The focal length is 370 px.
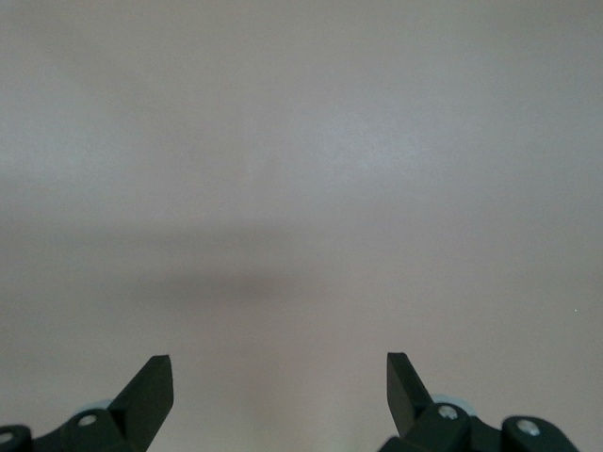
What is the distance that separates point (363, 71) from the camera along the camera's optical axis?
575 millimetres

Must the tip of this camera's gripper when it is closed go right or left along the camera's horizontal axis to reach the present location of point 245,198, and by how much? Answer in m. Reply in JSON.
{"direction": "left", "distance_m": 0.087}

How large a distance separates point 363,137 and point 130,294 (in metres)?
0.479

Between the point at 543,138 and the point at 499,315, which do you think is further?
the point at 499,315

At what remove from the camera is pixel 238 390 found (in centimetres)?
65.3

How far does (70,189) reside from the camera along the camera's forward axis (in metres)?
0.611

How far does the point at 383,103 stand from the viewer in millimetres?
582

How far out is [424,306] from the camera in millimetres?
626

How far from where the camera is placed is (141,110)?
59.2cm

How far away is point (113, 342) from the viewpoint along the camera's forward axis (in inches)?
25.40

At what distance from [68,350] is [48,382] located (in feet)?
0.246

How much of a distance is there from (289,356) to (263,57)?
0.504 meters

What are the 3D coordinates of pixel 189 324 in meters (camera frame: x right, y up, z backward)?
(-0.200, -0.170, -0.638)

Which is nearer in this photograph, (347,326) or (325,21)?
(325,21)

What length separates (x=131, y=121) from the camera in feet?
1.952

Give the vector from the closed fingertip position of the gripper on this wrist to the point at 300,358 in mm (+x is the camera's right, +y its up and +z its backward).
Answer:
(4, -172, -479)

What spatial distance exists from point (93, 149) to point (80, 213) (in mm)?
111

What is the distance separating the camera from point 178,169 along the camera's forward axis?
60.4cm

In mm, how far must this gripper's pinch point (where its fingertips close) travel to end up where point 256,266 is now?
465

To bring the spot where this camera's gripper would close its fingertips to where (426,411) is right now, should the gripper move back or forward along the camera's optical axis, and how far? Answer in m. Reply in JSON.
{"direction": "back", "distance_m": 0.056}

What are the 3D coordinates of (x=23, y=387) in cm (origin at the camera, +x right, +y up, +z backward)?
(-51.3, -29.3, -66.1)

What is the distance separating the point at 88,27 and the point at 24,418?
0.700 meters

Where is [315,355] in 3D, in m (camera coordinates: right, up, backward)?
(0.020, -0.226, -0.642)

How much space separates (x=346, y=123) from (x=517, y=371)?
525 millimetres
